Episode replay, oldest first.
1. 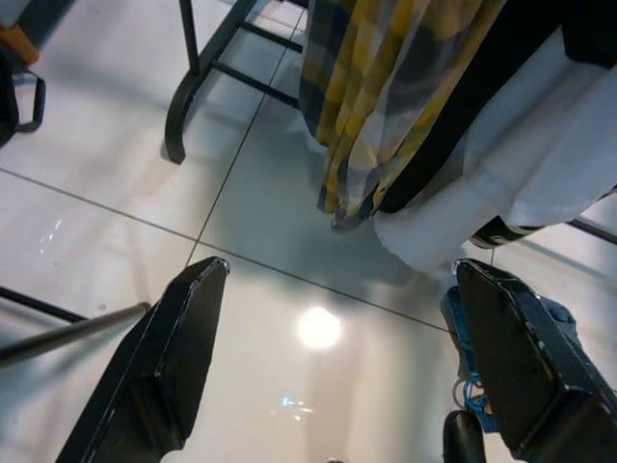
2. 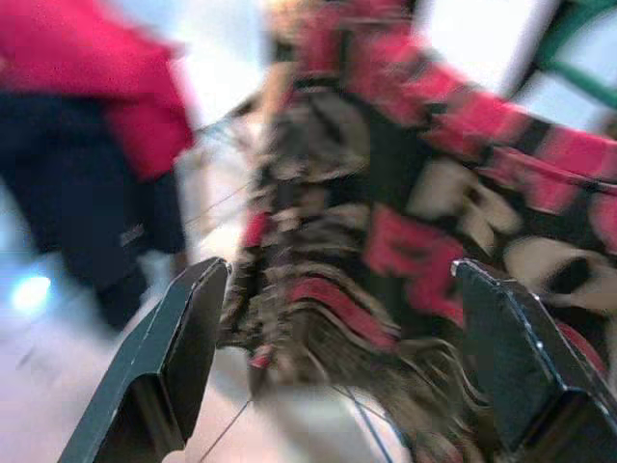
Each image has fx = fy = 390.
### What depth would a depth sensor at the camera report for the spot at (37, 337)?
Roughly 89.0 centimeters from the viewpoint.

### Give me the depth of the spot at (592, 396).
It's roughly 6.4 centimeters from the lens.

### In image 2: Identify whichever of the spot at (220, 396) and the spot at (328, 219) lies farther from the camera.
My answer is the spot at (220, 396).

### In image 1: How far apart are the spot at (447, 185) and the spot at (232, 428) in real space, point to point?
Straight line: 50.6 centimeters.

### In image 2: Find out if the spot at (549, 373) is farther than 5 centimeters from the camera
Yes.

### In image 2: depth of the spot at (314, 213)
That's 36.4 centimeters.

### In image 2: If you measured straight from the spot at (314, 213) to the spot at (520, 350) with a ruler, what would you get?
About 29.1 centimeters apart.

